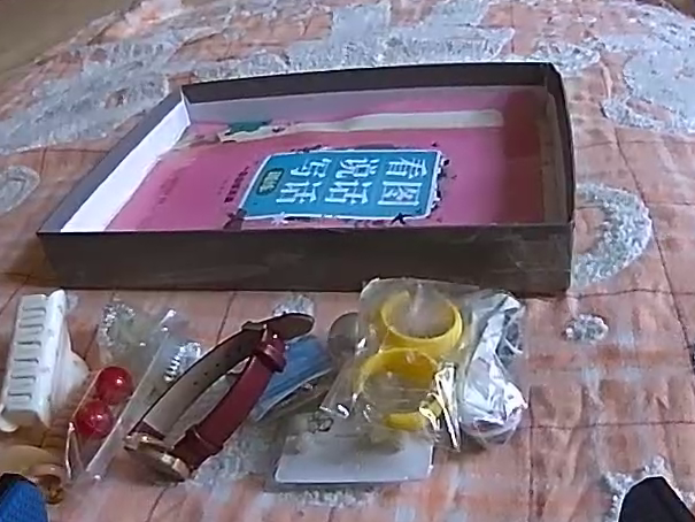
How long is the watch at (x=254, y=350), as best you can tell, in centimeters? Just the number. 9.2
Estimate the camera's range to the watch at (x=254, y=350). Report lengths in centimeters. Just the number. 29.1
